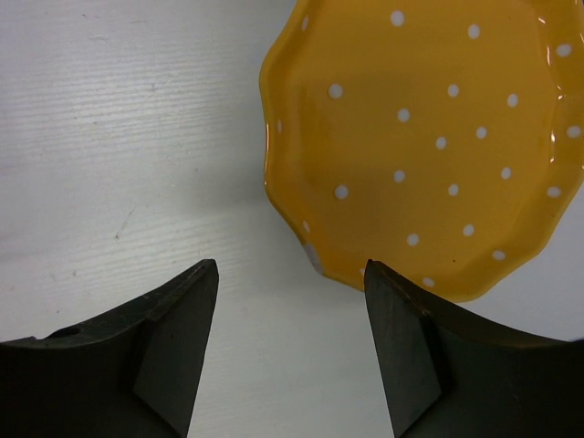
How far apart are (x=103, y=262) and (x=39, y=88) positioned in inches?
3.97

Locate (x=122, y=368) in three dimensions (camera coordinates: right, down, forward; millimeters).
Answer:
(-32, 29, 69)

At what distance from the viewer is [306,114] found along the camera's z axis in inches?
6.73

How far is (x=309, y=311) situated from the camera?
0.24 meters

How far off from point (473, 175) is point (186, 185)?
0.17 m

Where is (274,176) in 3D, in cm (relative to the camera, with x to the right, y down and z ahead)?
(-0.7, -1.9, 16.7)

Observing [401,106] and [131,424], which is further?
[401,106]

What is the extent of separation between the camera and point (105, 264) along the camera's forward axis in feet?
0.71

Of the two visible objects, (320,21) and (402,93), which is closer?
(320,21)

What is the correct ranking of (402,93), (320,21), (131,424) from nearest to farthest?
1. (131,424)
2. (320,21)
3. (402,93)

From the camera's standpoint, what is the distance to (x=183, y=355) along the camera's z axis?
10.6 centimetres

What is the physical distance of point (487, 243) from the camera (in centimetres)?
21.5

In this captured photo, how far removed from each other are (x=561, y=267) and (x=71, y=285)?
1.106 ft

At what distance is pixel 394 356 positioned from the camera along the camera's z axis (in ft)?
0.35

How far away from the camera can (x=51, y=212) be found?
0.20 meters

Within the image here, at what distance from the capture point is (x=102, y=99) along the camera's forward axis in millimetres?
192

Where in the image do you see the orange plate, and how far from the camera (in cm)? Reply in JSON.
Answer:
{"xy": [429, 137], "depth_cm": 19.3}

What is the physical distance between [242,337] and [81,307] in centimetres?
10.3
